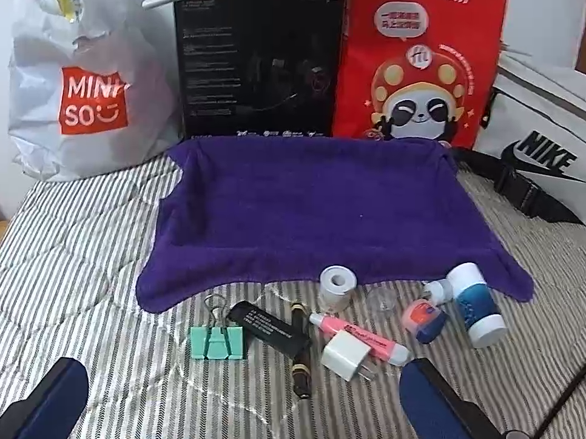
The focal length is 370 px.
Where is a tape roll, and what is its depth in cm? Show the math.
Position in the image: (336, 283)
Edge pixels: (338, 265), (338, 311)
Size in the image = 311 - 265 = 46 px
True size ≈ 4.0 cm
Depth = focal length * true size / size in the image = 370 * 4.0 / 46 = 32.2 cm
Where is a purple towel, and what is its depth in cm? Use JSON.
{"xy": [256, 209], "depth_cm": 41.2}
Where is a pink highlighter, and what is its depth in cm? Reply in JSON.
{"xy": [390, 351], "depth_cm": 27.6}
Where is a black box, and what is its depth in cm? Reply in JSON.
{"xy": [256, 48], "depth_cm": 41.7}
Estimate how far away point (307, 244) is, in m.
0.37
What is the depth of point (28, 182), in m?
0.66
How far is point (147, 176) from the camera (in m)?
0.48
